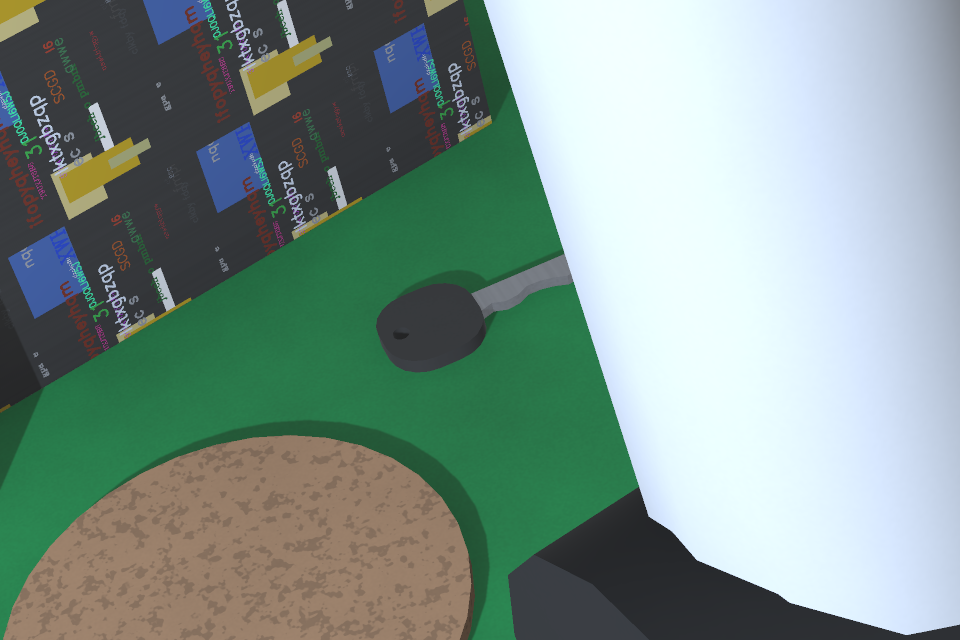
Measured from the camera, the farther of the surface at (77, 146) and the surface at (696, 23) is the surface at (77, 146).
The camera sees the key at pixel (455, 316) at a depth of 534 millimetres.
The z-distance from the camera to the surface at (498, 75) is 605 millimetres.
